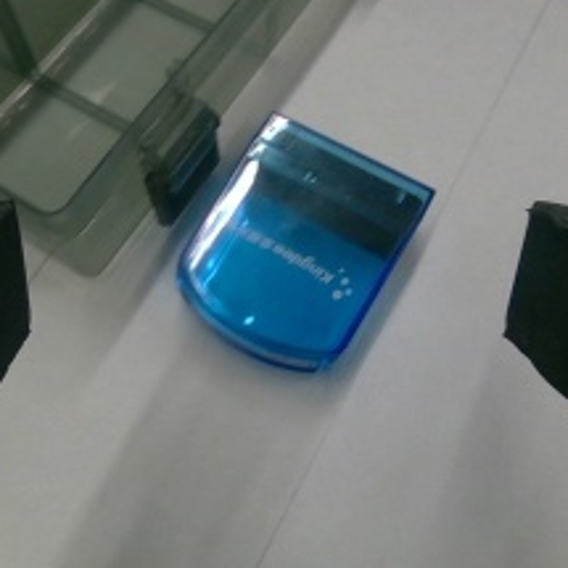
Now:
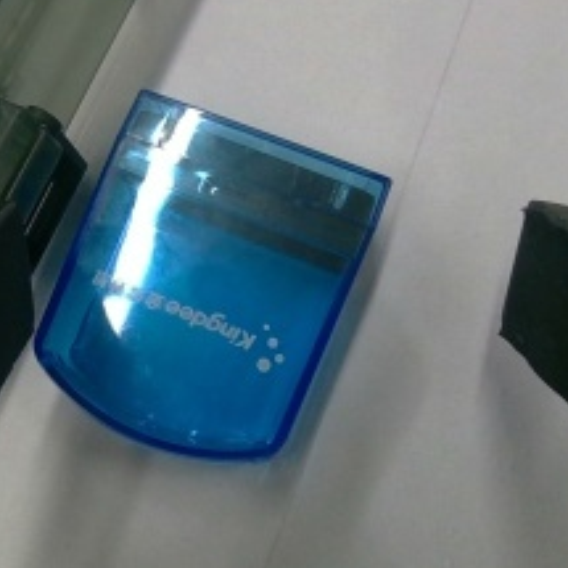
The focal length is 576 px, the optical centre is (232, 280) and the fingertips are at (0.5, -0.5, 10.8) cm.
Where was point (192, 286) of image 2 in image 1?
[294, 237]
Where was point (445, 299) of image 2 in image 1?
[463, 291]
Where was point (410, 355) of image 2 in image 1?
[434, 325]
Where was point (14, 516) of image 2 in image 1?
[129, 394]
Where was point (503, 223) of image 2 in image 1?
[510, 246]
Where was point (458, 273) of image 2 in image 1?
[475, 275]
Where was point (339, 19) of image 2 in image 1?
[405, 95]
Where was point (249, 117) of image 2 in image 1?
[342, 141]
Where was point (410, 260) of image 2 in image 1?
[440, 260]
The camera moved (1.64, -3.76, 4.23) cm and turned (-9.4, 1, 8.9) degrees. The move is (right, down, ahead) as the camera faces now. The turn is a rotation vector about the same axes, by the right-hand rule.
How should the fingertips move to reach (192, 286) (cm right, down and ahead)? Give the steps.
In image 1: (294, 237)
Lens distortion: small
With the camera's turn undone = (294, 237) rotated by (9.4, -1, -8.9) degrees = (270, 132)
Parallax in y = 132 − 286 = -154 px
Pixels from centre = 132 − 280 = -148 px
Depth = (focal length × move down − pixels from centre × move ahead) ÷ parallax = (576 × (-3.76) − (-148) × 4.23) ÷ (-154) = (-2165.76 − (-626.04)) ÷ (-154) = -1539.72 ÷ (-154) = 10.0 cm
Right of the camera = (x − centre x) × depth ÷ focal length = (192 − 232) × 10.0 ÷ 576 = -0.7 cm
Down from the camera = (y − centre y) × depth ÷ focal length = (286 − 280) × 10.0 ÷ 576 = 0.1 cm
Offset = (right, down, depth) − fingertips = (-0.7, 0.1, 10.0) − (0.5, -0.5, 10.8) = (-1.2, 0.6, -0.8) cm
Between the fingers? yes
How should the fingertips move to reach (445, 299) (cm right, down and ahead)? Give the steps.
In image 1: (463, 291)
Lens distortion: small
With the camera's turn undone = (463, 291) rotated by (9.4, -1, -8.9) degrees = (446, 161)
Parallax in y = 161 − 299 = -138 px
Pixels from centre = 161 − 280 = -119 px
Depth = (focal length × move down − pixels from centre × move ahead) ÷ parallax = (576 × (-3.76) − (-119) × 4.23) ÷ (-138) = (-2165.76 − (-503.37)) ÷ (-138) = -1662.39 ÷ (-138) = 12.0 cm
Right of the camera = (x − centre x) × depth ÷ focal length = (445 − 232) × 12.0 ÷ 576 = 4.4 cm
Down from the camera = (y − centre y) × depth ÷ focal length = (299 − 280) × 12.0 ÷ 576 = 0.4 cm
Offset = (right, down, depth) − fingertips = (4.4, 0.4, 12.0) − (0.5, -0.5, 10.8) = (3.9, 0.9, 1.2) cm
Between the fingers? maybe
